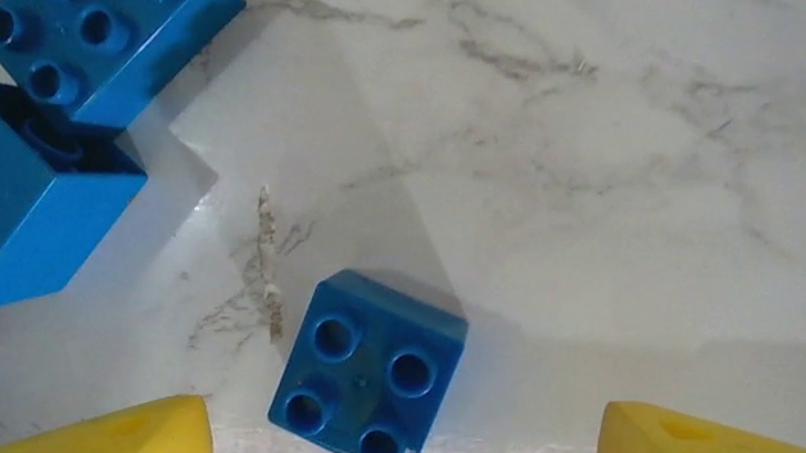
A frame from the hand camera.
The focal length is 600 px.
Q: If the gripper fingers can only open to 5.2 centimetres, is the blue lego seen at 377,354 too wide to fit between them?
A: no
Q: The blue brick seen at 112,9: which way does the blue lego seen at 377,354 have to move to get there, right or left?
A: left
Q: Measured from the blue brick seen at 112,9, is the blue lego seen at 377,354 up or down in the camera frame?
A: down
